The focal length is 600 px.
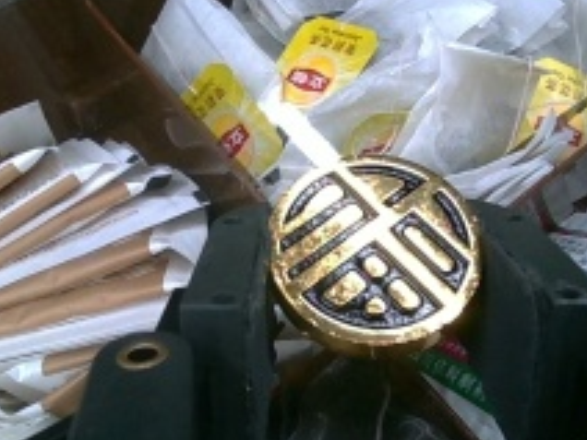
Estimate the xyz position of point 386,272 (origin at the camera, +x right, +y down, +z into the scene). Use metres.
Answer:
(0.014, 0.008, 0.089)

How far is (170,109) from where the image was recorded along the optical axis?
154mm

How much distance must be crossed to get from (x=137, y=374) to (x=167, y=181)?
0.318ft

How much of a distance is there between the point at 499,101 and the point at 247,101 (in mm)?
65

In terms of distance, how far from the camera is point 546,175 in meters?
0.134

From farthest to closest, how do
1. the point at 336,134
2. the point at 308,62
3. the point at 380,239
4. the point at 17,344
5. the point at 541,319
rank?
the point at 308,62
the point at 336,134
the point at 17,344
the point at 380,239
the point at 541,319

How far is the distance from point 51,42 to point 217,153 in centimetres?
6.3

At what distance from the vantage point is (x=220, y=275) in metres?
0.080

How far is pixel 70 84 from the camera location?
175 mm

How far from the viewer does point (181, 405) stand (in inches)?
2.40

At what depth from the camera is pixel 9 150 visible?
156 millimetres

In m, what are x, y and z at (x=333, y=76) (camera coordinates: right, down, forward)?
(0.011, -0.038, 0.158)

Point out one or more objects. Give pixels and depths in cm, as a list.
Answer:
- round gold-and-black knob [372,253]: 9.1 cm

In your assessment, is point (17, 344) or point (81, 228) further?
point (81, 228)

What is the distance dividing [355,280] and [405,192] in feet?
0.057

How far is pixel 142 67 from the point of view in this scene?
0.155 metres

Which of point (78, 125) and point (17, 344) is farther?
point (78, 125)

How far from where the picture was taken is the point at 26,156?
0.155 m
